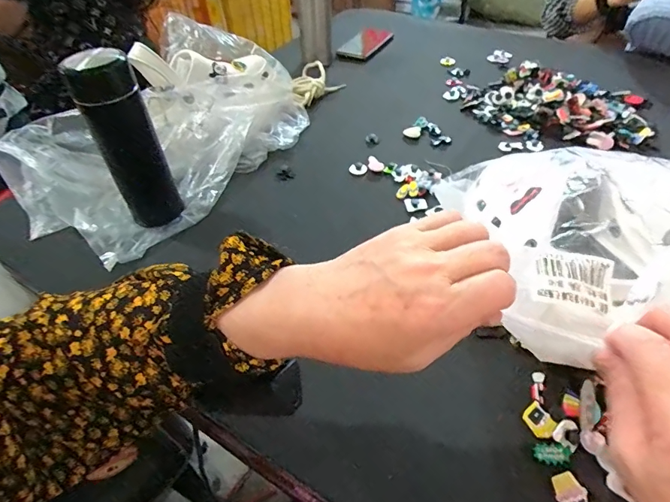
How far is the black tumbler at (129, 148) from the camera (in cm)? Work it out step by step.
Endpoints: (86, 50), (168, 224)
Actual size: about 22.1 cm
Size in pixels = sqrt((168 - 86)^2 + (224 - 50)^2) = 192 px
Focal length: about 430 px
Distance = focal length * actual size / size in pixels = 430 * 22.1 / 192 = 49.5 cm
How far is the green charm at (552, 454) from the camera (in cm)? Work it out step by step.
Endpoints: (532, 448), (571, 456)
Actual size: about 3.0 cm
Size in pixels = sqrt((571 - 532)^2 + (456 - 448)^2) = 40 px
Distance = focal length * actual size / size in pixels = 430 * 3.0 / 40 = 32.2 cm
